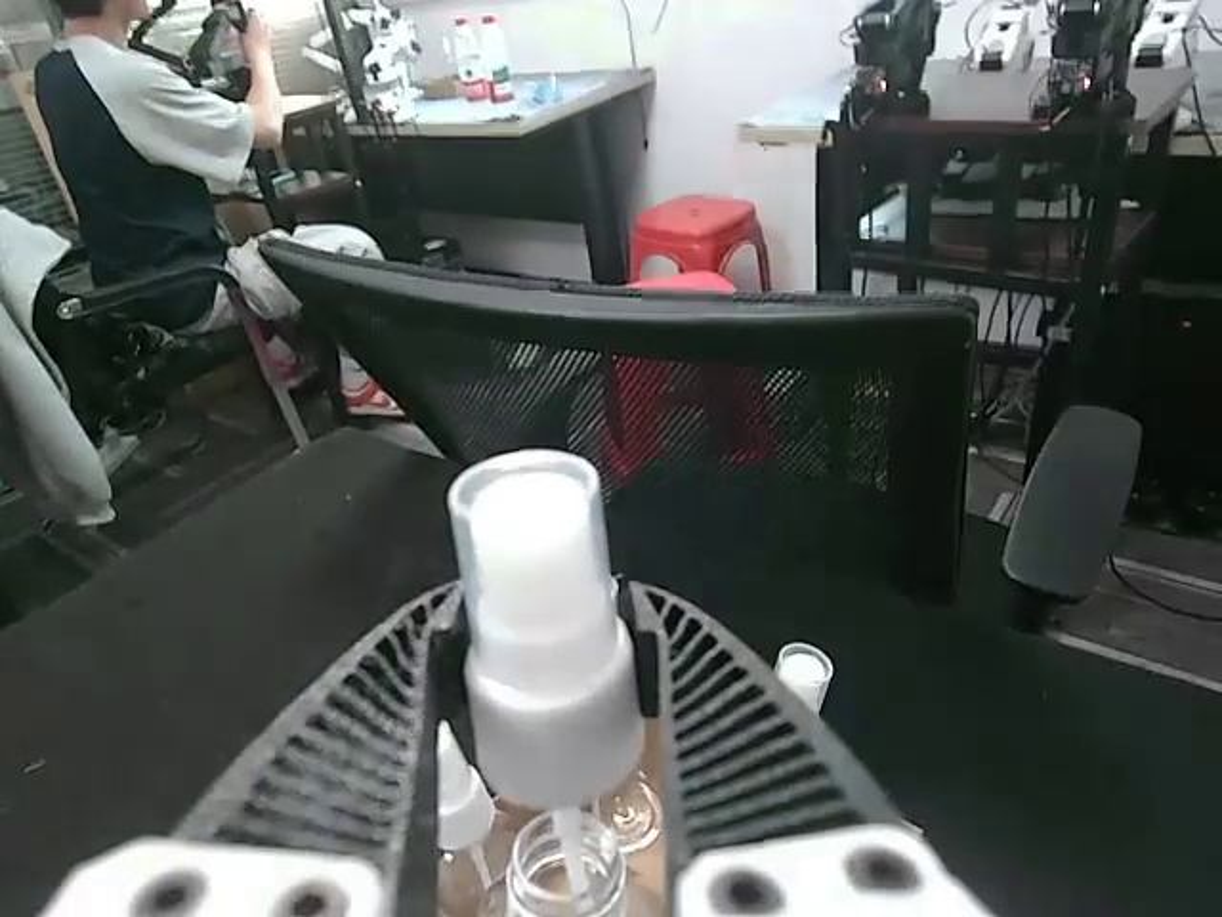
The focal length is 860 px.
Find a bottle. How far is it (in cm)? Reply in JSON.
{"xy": [493, 46], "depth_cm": 189.4}
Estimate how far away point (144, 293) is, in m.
1.52
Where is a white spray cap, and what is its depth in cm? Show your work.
Location: (558, 725)
Endpoints: (472, 639), (617, 619)
Size in the image = √((617 - 472)² + (639 - 619)²) = 146 px
Physical size ≈ 2.0 cm
Depth = focal length × physical size / size in the image = 860 × 2.0 / 146 = 11.8 cm
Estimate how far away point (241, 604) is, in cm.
56.8
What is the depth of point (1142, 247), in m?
1.03
